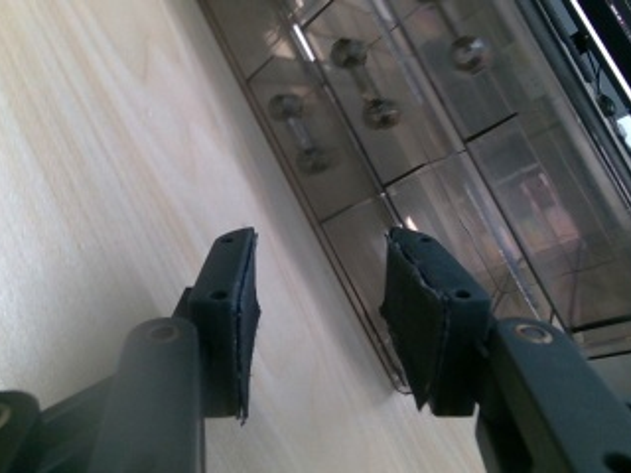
1. So how far is the point at <310, 318> from the point at <99, 314> (cm)? Roughly is fine. Don't use digits.
eight centimetres
2. Assess if the point at <578, 176> is at a larger distance from the camera than the point at <99, 314>.
yes
3. Judging from the image, how far is the point at <312, 290> from the point at <610, 361> (cm)? Roughly is fine. Don't use digits.
ten centimetres
4. How far back from the lens is the point at <610, 361> (cm)? Roughly is fine. Don't use digits.
thirteen centimetres
5. Looking at this photo, is the point at <273, 207> farther from the camera than the point at <4, 148>?
yes
6. Would the point at <310, 318> be more than 20 centimetres from the camera in this shot?
no
7. Report the depth value at the point at <312, 290>. (in cm) Roughly is fine. Don't use digits.
seventeen centimetres
